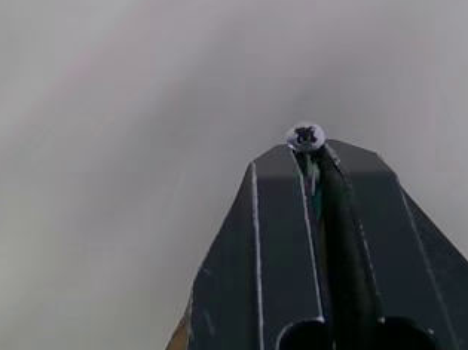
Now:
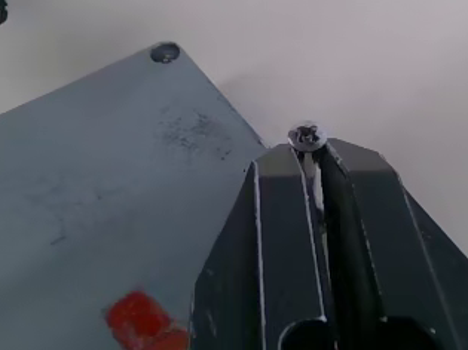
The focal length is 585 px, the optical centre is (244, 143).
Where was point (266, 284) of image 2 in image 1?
on the gripper
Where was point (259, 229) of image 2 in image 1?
on the gripper
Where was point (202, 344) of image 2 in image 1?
on the gripper
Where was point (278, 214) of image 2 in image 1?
on the gripper
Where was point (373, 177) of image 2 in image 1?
on the gripper
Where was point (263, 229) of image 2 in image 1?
on the gripper
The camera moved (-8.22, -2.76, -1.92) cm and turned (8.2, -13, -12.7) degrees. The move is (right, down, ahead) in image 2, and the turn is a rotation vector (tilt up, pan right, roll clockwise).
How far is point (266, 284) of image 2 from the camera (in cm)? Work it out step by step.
Same point in image 1: it moves with the camera, so can't triangulate
Depth by eye ≈ 6.3 cm
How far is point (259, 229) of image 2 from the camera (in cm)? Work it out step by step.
Same point in image 1: it moves with the camera, so can't triangulate
Depth by eye ≈ 7.1 cm
